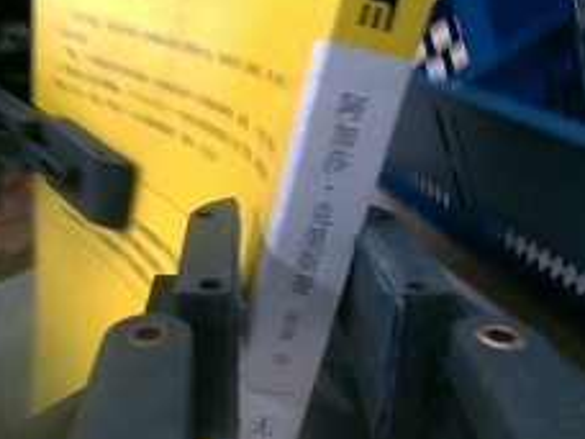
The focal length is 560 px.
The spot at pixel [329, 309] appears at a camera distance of 96 mm.
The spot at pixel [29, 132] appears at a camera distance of 172 mm.
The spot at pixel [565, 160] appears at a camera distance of 191 mm.
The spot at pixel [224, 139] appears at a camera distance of 133 mm.
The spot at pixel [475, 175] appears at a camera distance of 248 mm.
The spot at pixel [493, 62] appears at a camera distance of 247 mm.
